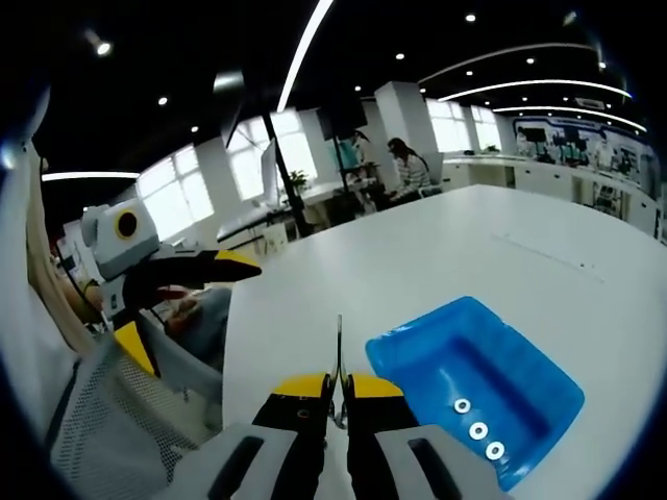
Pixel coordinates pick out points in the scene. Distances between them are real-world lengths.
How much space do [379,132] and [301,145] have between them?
5.585 feet

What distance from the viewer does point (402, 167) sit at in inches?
77.72

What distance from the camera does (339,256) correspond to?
511mm

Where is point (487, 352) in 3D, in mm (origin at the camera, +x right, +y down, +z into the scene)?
(150, 87, 169)

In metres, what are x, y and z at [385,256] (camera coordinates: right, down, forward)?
(0.101, -0.019, 0.449)

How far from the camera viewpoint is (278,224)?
2.037ft

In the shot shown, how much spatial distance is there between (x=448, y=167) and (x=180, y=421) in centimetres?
358.8

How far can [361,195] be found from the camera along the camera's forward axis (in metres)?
2.335

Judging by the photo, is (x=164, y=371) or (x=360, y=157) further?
(x=360, y=157)

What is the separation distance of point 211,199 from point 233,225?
3.680 metres

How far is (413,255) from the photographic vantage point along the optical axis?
0.423 metres

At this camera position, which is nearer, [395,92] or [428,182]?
[428,182]

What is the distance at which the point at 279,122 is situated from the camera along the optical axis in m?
3.610

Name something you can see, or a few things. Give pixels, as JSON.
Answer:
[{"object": "blue container", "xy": [521, 379]}, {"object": "tweezers", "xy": [340, 354]}]

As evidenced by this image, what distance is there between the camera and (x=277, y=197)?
0.695 metres

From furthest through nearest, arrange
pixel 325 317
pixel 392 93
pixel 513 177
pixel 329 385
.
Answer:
pixel 392 93
pixel 513 177
pixel 325 317
pixel 329 385

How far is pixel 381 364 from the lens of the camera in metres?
0.171

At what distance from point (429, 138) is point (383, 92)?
4.232 feet
